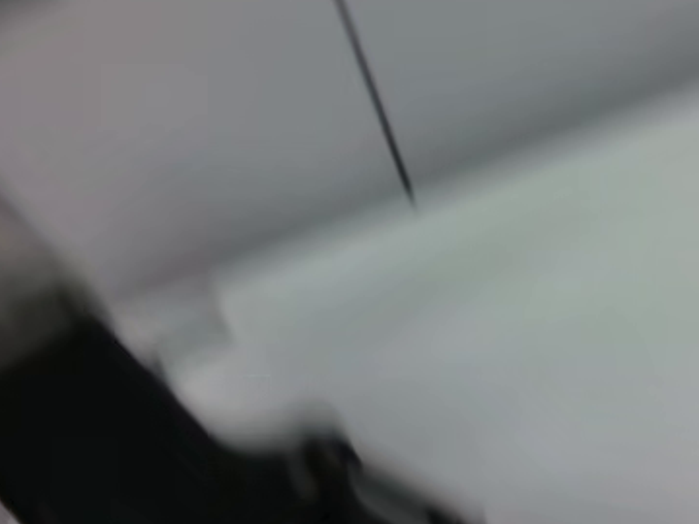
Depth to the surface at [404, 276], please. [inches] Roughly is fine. Maybe 25 in.
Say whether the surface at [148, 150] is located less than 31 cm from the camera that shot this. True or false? False.
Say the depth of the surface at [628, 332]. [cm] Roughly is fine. Close to 54 cm.
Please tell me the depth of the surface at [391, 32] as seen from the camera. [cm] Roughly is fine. I'd say 67 cm.
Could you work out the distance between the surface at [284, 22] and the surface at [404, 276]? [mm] Best guess: 159 mm.
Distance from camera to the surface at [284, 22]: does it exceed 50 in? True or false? False.
